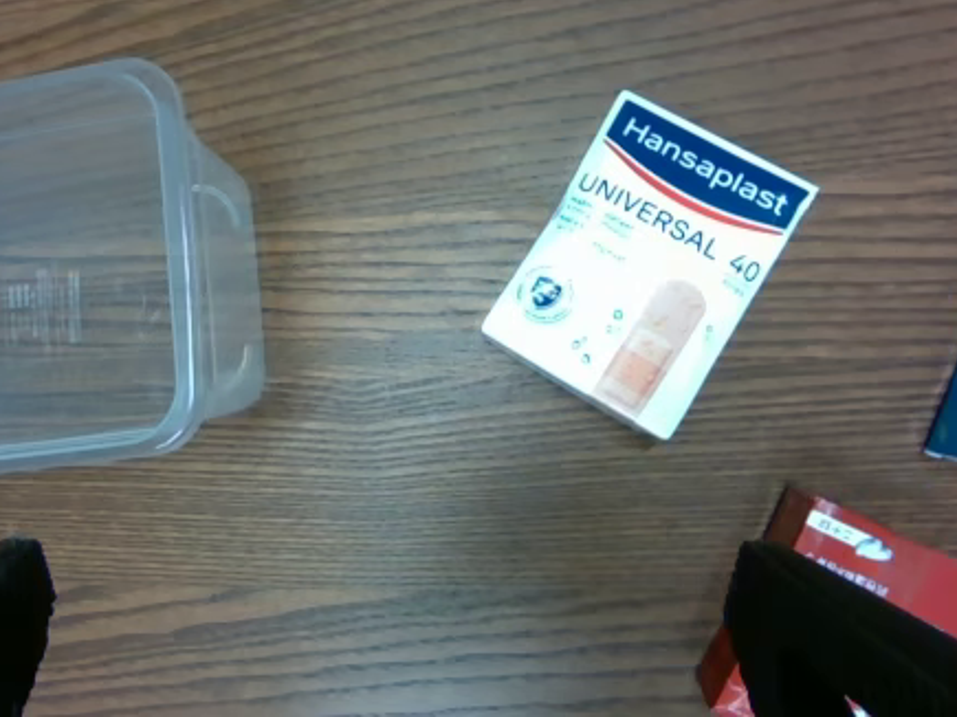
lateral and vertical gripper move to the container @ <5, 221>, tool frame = Left by 7.4 inches, down by 1.3 inches.
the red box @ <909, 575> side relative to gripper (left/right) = Right.
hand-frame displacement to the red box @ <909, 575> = Right by 7.1 inches, down by 4.3 inches, forward by 4.4 inches.
